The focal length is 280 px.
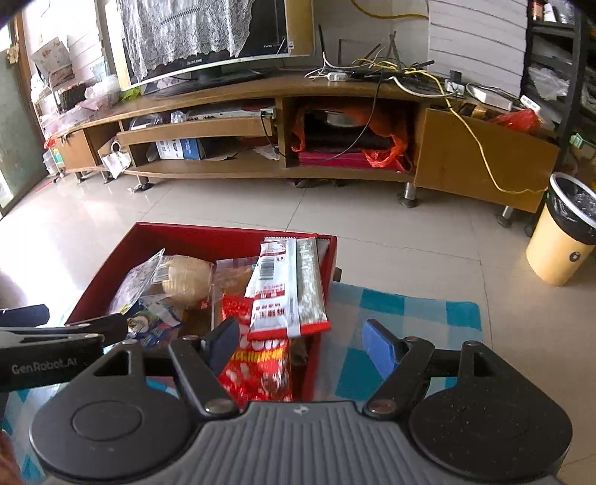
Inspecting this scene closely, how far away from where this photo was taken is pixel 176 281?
0.856 ft

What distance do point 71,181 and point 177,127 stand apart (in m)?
1.36

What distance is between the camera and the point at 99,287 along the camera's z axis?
0.28 meters

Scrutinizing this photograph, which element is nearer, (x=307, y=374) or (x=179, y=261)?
(x=307, y=374)

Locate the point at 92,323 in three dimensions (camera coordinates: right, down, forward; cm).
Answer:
(-12.3, 3.8, 12.7)

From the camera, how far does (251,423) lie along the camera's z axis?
51 mm

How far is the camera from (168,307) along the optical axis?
26.9 cm

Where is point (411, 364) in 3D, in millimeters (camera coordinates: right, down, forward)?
(33, 32, 75)

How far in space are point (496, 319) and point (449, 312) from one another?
41.4 centimetres

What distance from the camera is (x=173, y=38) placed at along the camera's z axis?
725 millimetres

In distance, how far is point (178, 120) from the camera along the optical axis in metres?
0.79

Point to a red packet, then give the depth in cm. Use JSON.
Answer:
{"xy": [257, 373], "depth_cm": 18.5}

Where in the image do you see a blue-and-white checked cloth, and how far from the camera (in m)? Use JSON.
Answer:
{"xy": [410, 310], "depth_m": 0.315}

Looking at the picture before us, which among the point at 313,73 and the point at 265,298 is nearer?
the point at 265,298

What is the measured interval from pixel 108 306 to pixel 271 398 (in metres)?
0.26

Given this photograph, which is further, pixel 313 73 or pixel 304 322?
pixel 313 73

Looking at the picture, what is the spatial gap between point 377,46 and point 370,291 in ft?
3.14

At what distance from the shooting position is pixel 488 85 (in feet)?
2.28

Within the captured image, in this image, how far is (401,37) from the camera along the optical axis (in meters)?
0.72
